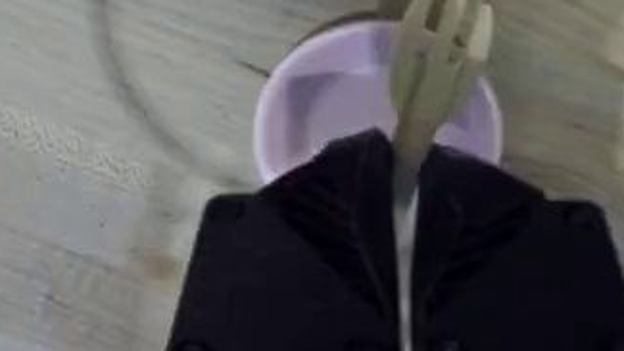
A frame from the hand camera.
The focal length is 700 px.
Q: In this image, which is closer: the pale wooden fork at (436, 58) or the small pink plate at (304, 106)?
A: The pale wooden fork
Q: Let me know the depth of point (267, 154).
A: 23.0 cm
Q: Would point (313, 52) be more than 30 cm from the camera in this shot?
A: No
